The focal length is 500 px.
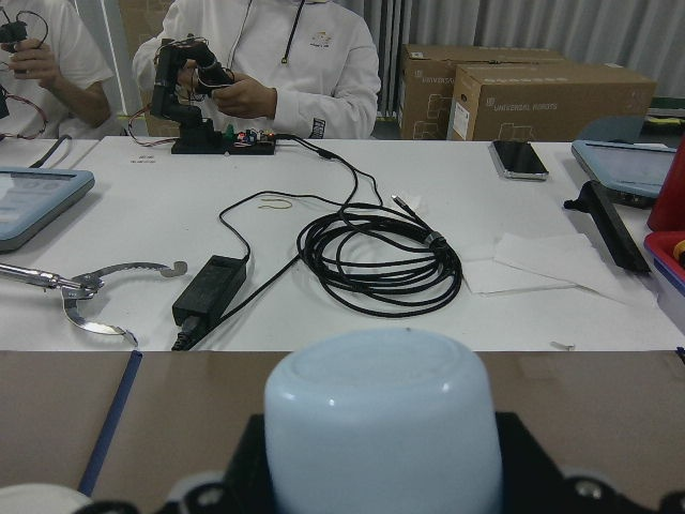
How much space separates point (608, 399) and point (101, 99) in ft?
4.406

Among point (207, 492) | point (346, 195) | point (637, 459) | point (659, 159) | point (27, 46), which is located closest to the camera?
point (207, 492)

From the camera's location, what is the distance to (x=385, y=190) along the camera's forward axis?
0.857 metres

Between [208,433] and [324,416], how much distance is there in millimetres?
295

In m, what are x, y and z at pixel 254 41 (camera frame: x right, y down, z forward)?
(-0.221, -0.527, 1.216)

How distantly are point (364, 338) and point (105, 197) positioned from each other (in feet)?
2.589

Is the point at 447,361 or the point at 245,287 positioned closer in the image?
the point at 447,361

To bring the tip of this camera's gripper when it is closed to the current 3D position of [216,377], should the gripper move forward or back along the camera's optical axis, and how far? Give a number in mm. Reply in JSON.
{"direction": "forward", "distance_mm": 250}

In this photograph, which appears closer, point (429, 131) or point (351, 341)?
point (351, 341)

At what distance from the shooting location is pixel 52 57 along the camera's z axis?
108.9cm

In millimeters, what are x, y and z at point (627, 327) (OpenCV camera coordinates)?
(333, 83, 585)

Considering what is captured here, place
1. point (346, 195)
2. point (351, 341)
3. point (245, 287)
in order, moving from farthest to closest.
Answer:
1. point (346, 195)
2. point (245, 287)
3. point (351, 341)

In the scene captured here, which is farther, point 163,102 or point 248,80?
point 248,80

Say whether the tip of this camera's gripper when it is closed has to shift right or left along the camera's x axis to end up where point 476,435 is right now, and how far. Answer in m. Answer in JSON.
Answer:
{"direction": "right", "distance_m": 0.018}

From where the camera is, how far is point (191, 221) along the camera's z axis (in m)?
0.759

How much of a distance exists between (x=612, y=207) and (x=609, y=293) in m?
0.182

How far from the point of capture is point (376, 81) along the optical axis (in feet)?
4.393

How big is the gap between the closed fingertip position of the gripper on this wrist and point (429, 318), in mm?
440

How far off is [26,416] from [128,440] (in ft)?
0.284

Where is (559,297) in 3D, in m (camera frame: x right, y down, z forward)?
(0.270, 0.051, 0.627)

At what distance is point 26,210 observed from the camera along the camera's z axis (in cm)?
70.8

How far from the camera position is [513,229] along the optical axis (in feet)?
2.482

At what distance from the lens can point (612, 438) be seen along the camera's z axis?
37.1 cm

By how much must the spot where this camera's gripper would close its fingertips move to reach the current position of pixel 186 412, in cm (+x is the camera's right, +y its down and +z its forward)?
(-13.3, 6.2, 22.1)

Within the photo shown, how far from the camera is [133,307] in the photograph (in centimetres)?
59.0

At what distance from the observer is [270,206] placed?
0.804 meters

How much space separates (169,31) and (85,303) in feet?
3.141
